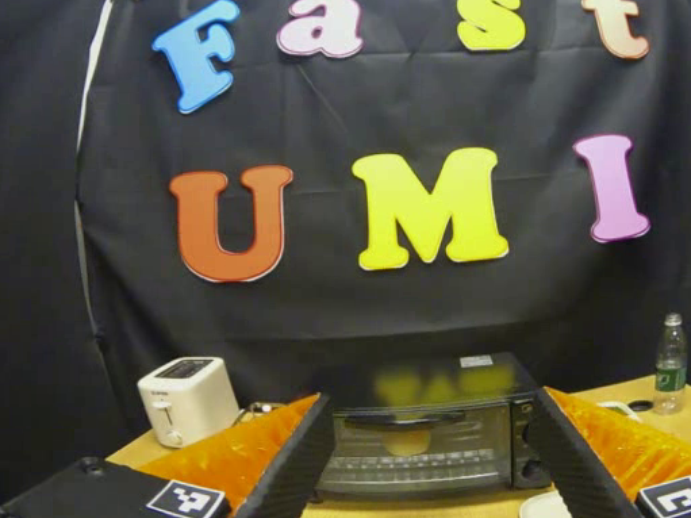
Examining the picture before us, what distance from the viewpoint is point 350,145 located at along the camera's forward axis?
965 millimetres

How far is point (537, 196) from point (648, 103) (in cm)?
42.6

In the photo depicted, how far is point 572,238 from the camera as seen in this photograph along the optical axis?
2.921 ft

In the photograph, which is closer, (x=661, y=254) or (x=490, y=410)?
(x=490, y=410)

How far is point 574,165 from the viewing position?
88.9cm

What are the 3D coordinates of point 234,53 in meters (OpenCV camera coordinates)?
(-0.316, -0.584, 0.981)

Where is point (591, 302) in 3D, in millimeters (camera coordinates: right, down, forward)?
(565, 130, 886)

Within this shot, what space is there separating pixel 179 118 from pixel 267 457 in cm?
108.3

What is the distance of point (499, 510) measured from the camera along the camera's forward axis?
0.458 metres

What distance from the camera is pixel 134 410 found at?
0.992m

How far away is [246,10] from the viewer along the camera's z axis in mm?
973

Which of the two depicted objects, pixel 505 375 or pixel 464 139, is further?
pixel 464 139

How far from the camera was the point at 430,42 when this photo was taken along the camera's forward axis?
0.923 metres

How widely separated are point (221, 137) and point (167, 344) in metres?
0.582

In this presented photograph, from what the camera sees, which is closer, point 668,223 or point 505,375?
point 505,375

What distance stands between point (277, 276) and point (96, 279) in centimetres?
48.4

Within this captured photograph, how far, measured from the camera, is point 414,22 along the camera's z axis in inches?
36.79

